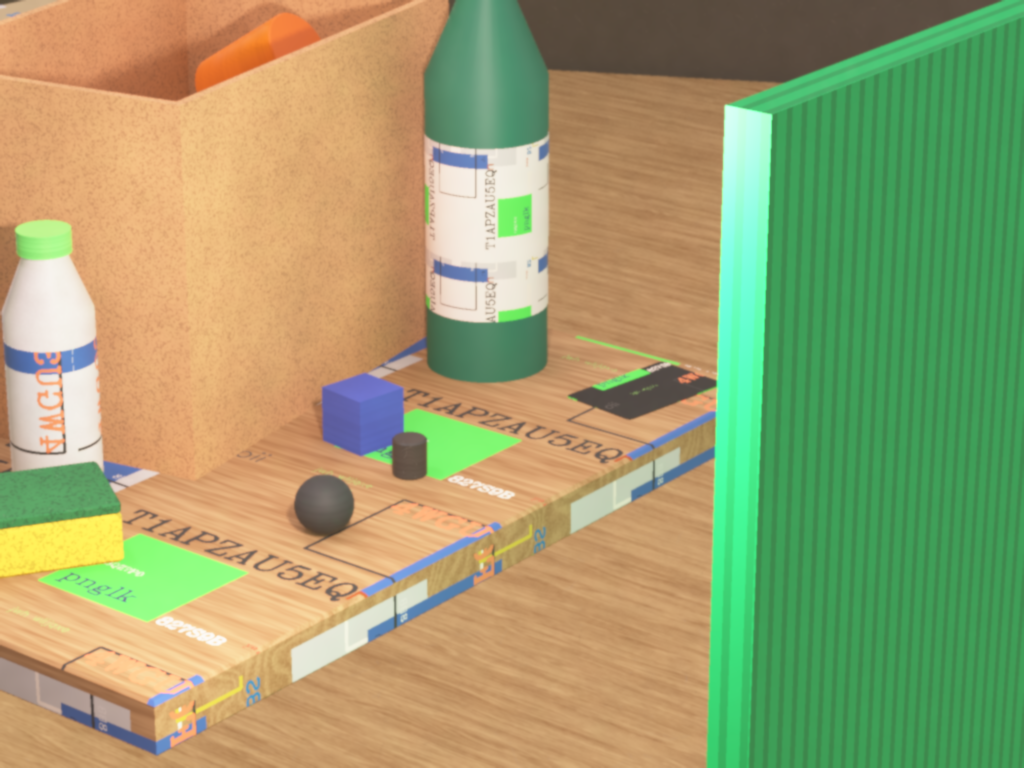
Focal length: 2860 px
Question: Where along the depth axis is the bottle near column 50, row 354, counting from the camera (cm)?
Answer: 156 cm.

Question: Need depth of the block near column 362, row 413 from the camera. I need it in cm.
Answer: 165 cm.

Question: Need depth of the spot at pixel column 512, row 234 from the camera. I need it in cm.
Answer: 173 cm.

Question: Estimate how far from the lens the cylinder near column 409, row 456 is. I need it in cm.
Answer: 162 cm.

